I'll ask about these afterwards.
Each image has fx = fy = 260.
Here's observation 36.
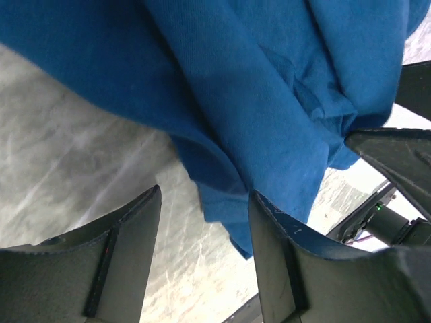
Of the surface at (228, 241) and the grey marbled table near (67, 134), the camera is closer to the grey marbled table near (67, 134).
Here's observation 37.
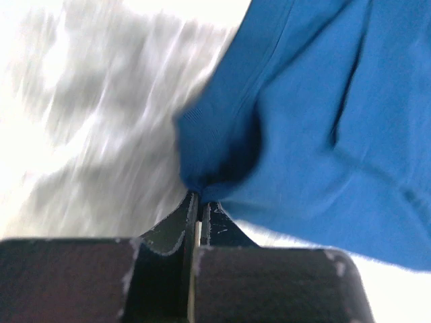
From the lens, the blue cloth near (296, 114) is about 0.172m away.
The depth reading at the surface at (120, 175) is 0.129m.
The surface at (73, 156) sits 0.116m from the camera.
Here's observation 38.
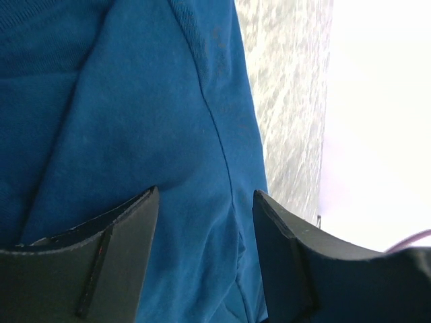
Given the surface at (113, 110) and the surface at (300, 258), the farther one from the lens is the surface at (113, 110).
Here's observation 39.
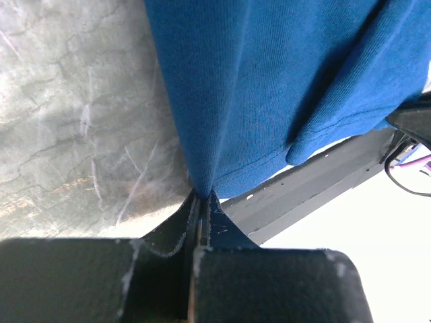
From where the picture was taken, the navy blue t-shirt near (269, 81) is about 0.115m away.
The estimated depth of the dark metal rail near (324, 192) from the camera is 0.287m.
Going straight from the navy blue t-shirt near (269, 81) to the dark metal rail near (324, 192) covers 0.209m.
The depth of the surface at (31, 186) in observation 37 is 0.111m.
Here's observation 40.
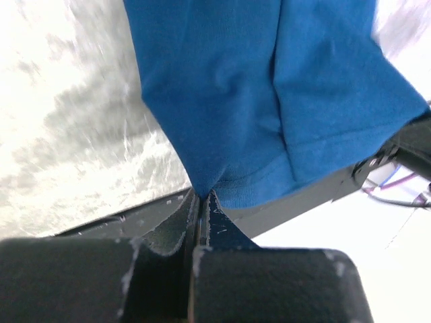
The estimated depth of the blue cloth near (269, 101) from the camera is 0.205m.
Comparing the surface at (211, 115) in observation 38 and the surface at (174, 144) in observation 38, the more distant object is the surface at (211, 115) in observation 38.
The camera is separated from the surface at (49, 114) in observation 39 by 0.077m.
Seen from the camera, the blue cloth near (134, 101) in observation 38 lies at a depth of 0.121m.
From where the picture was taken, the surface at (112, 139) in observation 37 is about 0.122m away.
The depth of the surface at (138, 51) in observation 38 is 0.120m.
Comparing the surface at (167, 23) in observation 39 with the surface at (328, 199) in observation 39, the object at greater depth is the surface at (328, 199) in observation 39.
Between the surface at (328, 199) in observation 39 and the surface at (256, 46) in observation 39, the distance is 0.266m.
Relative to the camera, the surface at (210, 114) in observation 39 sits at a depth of 0.102m.
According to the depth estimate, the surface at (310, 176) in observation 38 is 0.567m from the camera.
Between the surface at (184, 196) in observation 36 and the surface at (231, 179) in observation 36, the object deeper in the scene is the surface at (184, 196) in observation 36.
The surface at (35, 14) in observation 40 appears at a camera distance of 0.121m.
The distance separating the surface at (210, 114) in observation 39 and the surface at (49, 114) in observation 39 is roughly 0.053m.
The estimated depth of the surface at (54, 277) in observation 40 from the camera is 0.031m.
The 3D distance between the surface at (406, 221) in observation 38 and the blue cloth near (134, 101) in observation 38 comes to 0.779m.
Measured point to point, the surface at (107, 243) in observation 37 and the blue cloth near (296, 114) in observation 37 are 0.160m apart.
